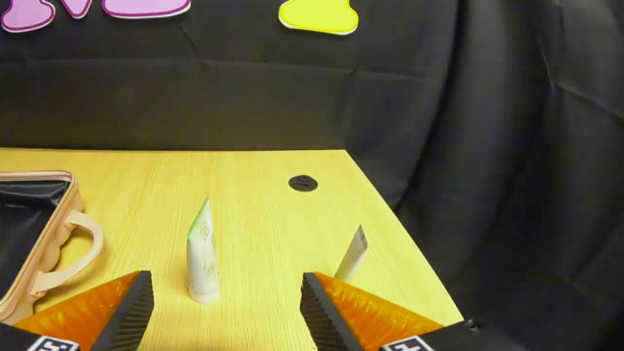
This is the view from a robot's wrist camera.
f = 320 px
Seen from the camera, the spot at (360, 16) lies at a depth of 541 mm.
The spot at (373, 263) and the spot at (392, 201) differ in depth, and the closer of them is the spot at (373, 263).
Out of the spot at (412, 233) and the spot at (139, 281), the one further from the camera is the spot at (412, 233).
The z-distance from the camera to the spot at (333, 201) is 564 mm.
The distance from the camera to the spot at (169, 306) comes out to 306 mm.
